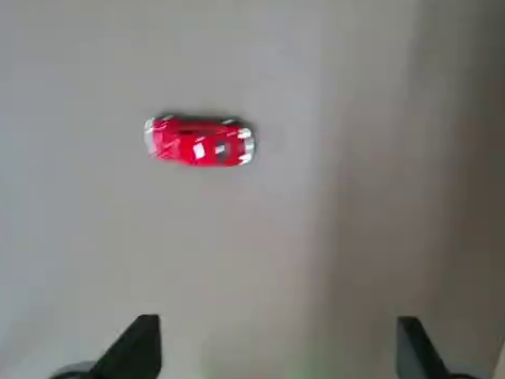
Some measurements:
To have my jaws aim straight at the red toy car, which way in my camera view: up or down?
Answer: up
What is the lateral distance, with direction, from the gripper tips to the red toy car, in mm?
Answer: 129 left
Would moving the gripper 600 millimeters in its pointing direction leave it still before the red toy car? Return a boolean.
Answer: False
